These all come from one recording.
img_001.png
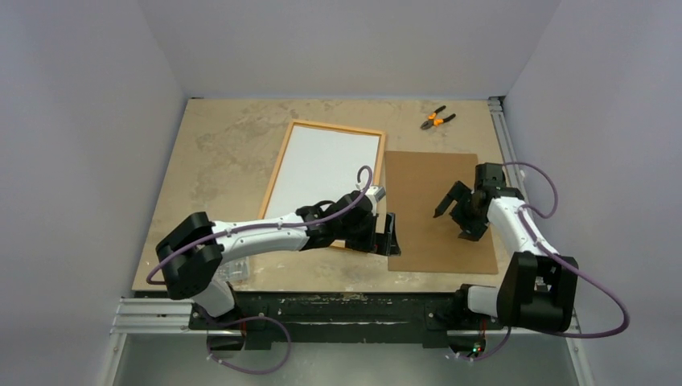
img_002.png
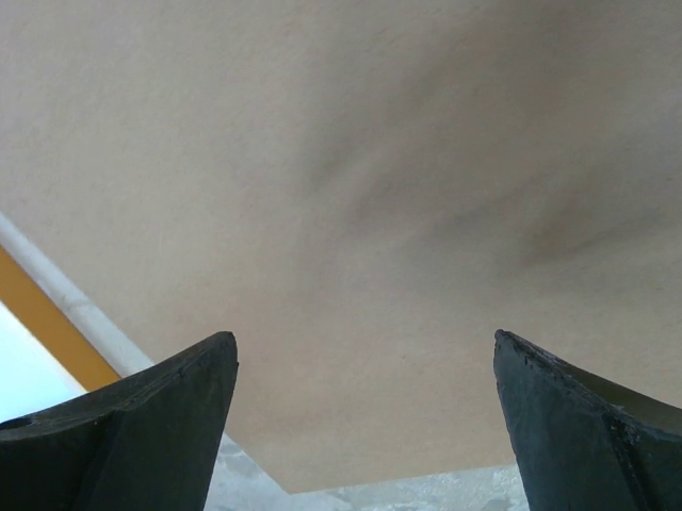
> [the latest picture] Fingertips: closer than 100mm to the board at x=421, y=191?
yes
